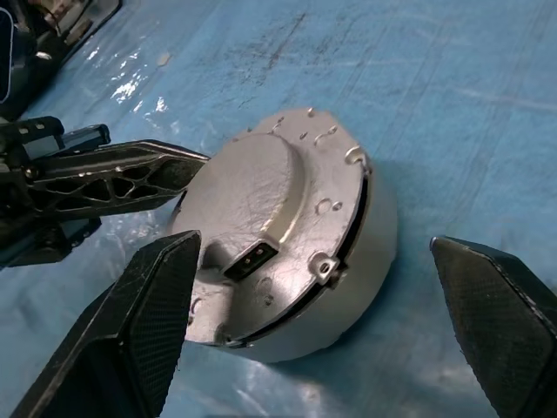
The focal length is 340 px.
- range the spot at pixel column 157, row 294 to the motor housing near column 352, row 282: 5.2 cm
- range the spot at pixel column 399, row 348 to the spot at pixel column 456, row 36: 15.1 cm
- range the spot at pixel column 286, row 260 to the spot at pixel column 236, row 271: 1.9 cm
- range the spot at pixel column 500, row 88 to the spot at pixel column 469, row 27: 4.6 cm
